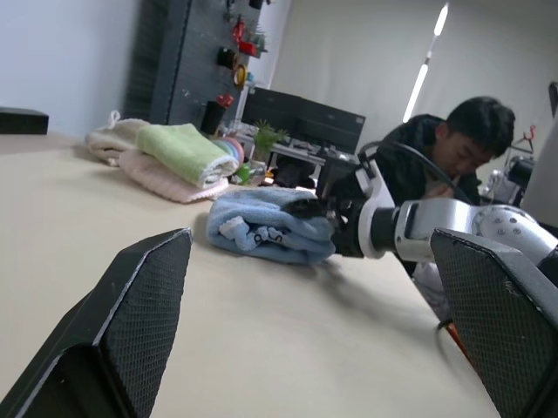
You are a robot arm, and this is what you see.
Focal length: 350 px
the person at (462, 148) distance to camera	94 cm
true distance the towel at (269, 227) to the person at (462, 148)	79 cm
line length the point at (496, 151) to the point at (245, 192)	79 cm
